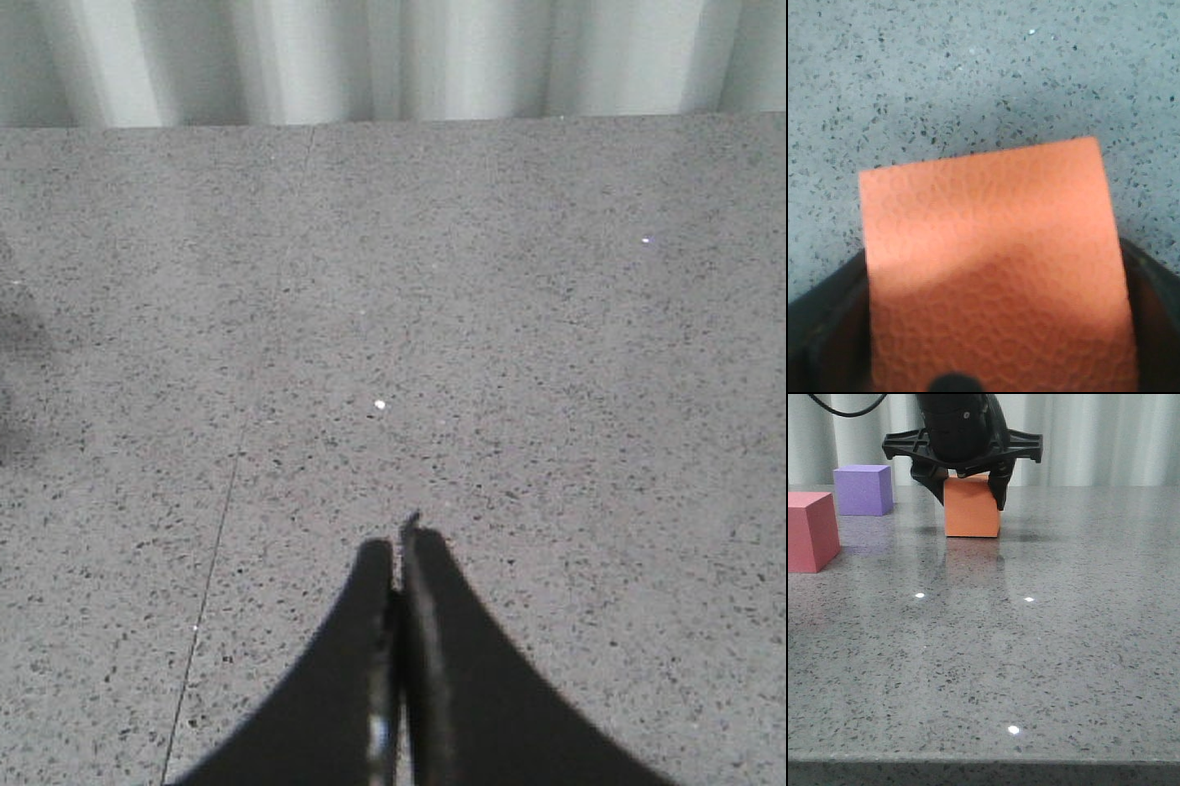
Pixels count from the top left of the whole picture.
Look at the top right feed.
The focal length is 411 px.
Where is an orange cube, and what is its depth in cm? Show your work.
Pixel: (989, 258)
Edge pixels: (869, 280), (1122, 264)
Size in pixels = sqrt((1122 - 869)^2 + (280 - 264)^2) = 254 px
Actual size ≈ 5.8 cm
Depth = focal length * actual size / size in pixels = 411 * 5.8 / 254 = 9.4 cm
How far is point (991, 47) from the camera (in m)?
0.177
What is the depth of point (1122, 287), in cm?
9.5
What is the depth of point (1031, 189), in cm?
9.9
